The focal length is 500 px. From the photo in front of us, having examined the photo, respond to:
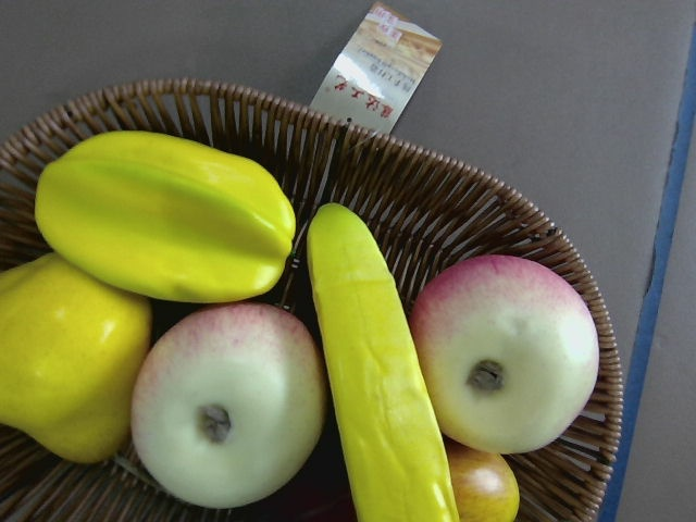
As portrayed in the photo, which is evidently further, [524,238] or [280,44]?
[280,44]

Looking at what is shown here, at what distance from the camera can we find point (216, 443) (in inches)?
7.07

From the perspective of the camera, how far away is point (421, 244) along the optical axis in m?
0.256

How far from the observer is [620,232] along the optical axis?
0.278m

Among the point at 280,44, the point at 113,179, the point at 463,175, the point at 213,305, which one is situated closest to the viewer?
the point at 113,179

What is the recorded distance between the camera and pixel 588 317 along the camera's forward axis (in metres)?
0.201

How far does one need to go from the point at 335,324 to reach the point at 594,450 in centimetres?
14.3

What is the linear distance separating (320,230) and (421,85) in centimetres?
10.7

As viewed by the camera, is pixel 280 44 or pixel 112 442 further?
pixel 280 44

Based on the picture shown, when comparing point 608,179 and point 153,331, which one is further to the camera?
point 608,179

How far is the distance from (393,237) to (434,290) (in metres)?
0.057

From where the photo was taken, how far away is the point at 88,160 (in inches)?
7.31

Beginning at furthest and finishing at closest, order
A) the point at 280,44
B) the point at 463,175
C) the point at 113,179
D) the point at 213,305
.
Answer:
1. the point at 280,44
2. the point at 463,175
3. the point at 213,305
4. the point at 113,179

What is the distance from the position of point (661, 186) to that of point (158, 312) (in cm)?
27.2

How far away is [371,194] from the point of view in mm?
243

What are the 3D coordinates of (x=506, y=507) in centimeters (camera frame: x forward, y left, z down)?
(21.7, -6.8, 10.7)

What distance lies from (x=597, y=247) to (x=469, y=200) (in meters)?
0.094

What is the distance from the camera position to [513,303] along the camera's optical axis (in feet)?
0.619

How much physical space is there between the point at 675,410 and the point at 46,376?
1.016 ft

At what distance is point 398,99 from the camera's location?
0.845 ft

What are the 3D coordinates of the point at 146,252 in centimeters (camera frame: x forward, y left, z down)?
(19.1, 7.7, -0.3)

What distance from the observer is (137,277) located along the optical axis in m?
0.190

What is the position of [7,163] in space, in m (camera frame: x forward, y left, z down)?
(0.209, 0.143, -0.040)
